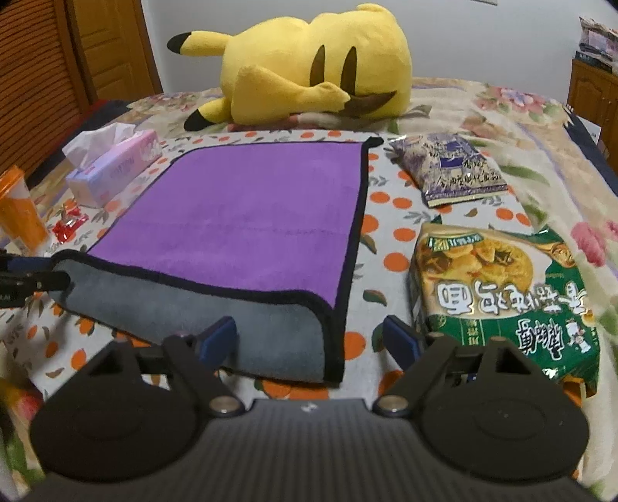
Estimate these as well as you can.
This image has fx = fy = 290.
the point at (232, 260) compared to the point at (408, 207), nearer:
the point at (232, 260)
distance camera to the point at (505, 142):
42 cm
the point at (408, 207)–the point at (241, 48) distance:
45 cm
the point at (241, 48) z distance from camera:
44 cm
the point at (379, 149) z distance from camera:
37 cm
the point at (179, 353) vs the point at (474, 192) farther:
the point at (474, 192)
